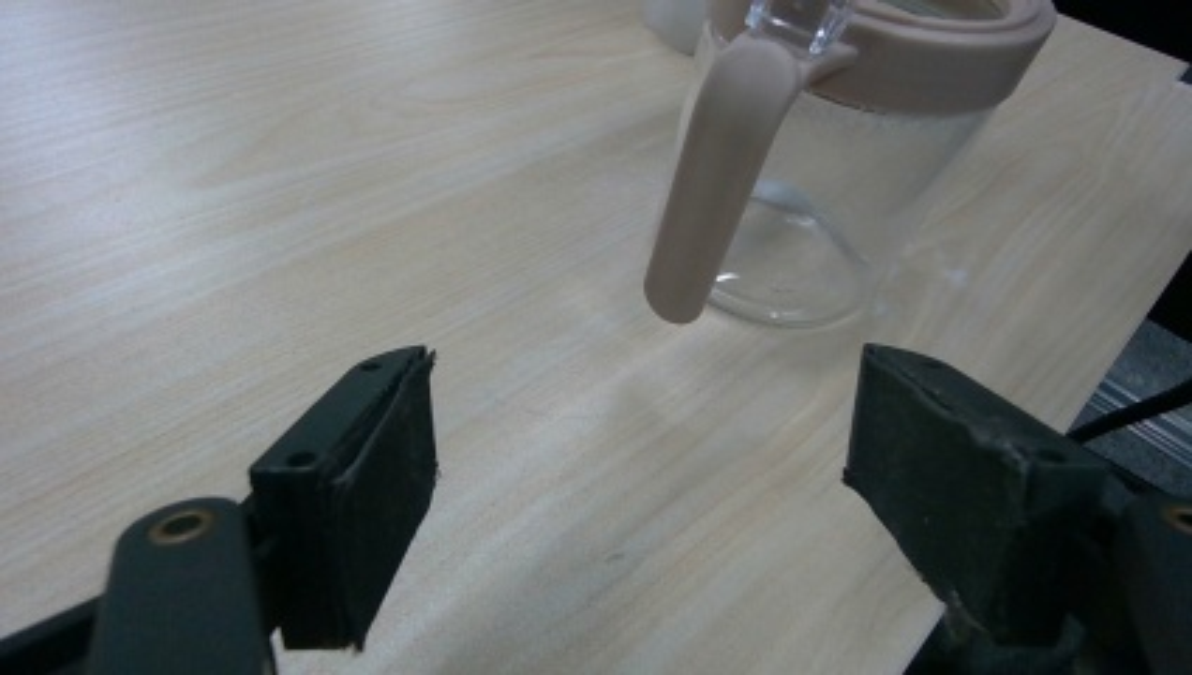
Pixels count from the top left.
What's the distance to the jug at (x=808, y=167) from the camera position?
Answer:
Approx. 15.4 cm
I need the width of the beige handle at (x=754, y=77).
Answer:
Approx. 1.7 cm
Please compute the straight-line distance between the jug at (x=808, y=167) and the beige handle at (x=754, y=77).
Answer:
Approx. 4.2 cm
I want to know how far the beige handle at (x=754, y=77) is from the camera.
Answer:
Approx. 11.9 cm
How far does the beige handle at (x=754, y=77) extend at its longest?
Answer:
Approx. 6.7 cm
